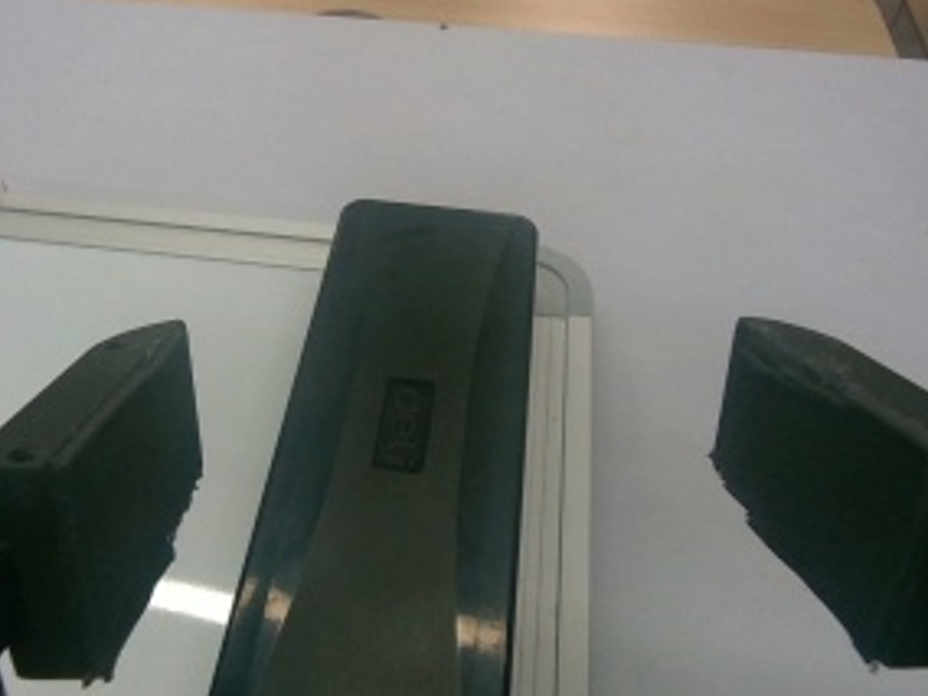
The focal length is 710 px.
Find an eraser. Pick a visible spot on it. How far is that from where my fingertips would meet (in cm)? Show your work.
Where the fingertips would meet: pixel (463, 410), depth ≈ 11.2 cm
Eraser: pixel (403, 468), depth ≈ 14.2 cm
Forward = object depth - fingertip depth = 14.2 - 11.2 = 3.0 cm
Right of the fingertips ≈ -1.0 cm
Down from the fingertips ≈ 1.3 cm
Total distance = √(forward² + right² + down²) = √(3.0² + (-1.0)² + 1.3²) = 3.4 cm
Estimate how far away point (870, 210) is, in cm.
23.3
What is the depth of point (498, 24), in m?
0.34
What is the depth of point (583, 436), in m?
0.18
